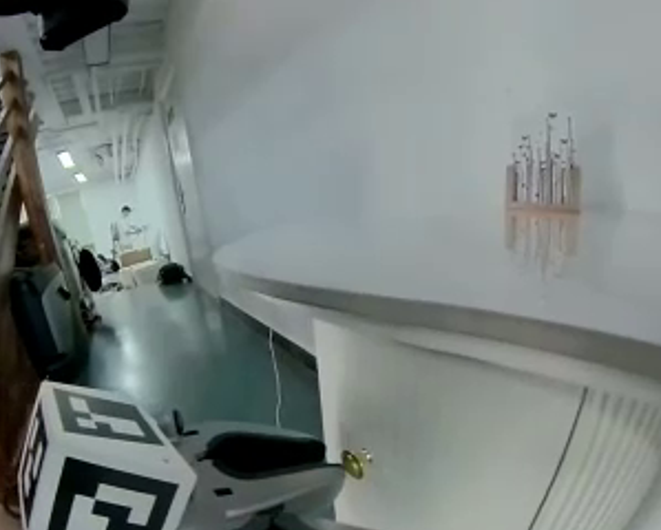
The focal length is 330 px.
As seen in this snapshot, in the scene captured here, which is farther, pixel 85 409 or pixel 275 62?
pixel 275 62

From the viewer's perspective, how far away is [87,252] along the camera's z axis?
3.021m

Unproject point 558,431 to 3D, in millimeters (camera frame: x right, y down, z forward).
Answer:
(138, 88, 165)

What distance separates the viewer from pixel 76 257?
2.861 m

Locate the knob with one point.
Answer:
(348, 462)

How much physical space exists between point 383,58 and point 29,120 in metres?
2.741

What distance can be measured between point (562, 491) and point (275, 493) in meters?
0.189

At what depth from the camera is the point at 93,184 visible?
4.445 metres

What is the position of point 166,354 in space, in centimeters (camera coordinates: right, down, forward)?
(-103.5, 53.8, 188.8)

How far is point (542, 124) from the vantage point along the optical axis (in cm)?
44.6

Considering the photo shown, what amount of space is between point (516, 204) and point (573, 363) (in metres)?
0.448

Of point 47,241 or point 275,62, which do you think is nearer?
point 275,62

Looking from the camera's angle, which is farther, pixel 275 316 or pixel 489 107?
pixel 275 316

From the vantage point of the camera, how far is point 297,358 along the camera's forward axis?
1713 mm

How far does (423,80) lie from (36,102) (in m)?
4.122

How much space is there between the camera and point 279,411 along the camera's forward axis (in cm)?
125.9

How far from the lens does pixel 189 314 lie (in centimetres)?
265.3

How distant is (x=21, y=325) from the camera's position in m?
1.303
